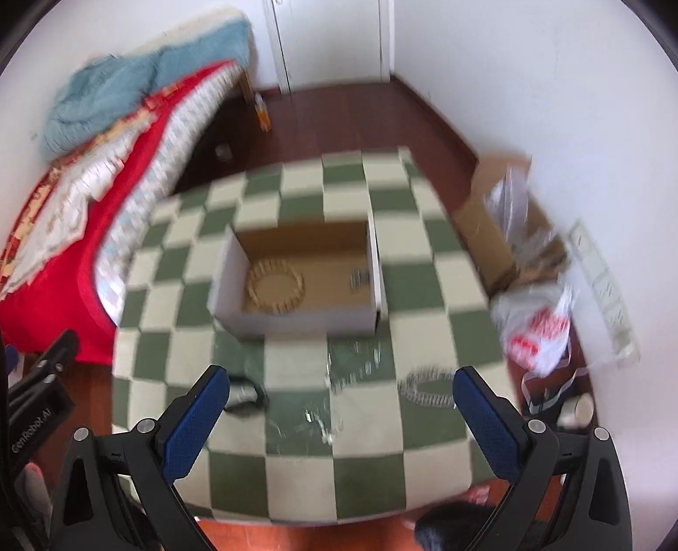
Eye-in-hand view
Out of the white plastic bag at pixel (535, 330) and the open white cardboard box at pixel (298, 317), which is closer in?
The open white cardboard box.

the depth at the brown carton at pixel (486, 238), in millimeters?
708 millimeters.

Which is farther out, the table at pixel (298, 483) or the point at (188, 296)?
The point at (188, 296).

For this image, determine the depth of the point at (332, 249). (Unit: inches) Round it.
14 inches.

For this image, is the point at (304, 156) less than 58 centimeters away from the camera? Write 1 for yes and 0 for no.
0

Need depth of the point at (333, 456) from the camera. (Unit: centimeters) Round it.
24 centimeters.

